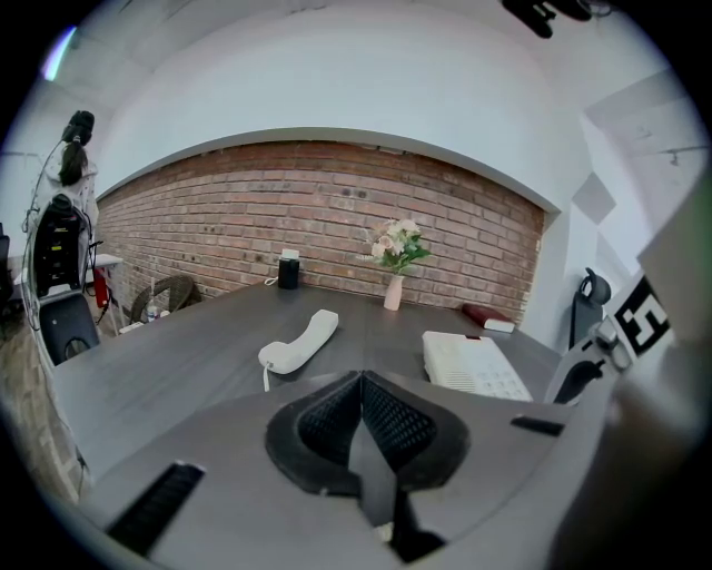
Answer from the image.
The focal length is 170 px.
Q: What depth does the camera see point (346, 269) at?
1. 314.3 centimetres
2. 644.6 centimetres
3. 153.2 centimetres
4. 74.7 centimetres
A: 4. 74.7 centimetres
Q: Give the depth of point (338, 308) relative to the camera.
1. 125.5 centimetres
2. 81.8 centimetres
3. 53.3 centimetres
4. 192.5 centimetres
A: 3. 53.3 centimetres
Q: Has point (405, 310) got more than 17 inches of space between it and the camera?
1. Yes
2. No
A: 1. Yes
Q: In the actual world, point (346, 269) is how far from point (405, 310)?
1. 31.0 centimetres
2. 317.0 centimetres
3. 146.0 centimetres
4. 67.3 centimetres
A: 1. 31.0 centimetres
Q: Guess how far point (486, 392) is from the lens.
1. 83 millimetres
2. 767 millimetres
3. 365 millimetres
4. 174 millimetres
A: 4. 174 millimetres
